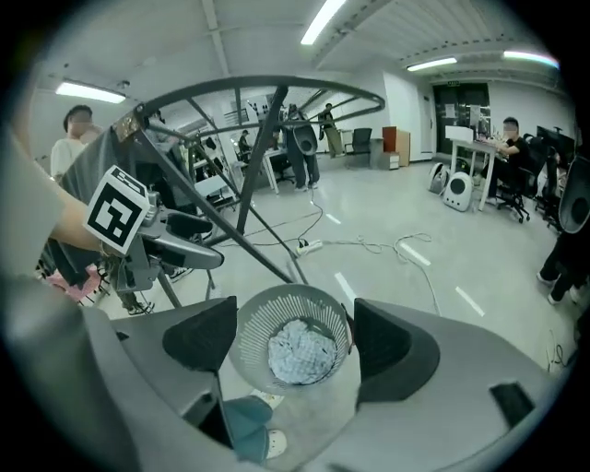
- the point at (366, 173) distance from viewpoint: 105.2 inches.
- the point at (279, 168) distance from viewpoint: 115.3 inches.
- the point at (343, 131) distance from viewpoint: 139.9 inches.
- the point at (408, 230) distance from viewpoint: 38.5 inches.
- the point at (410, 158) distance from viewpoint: 115.4 inches.
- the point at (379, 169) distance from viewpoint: 112.9 inches.
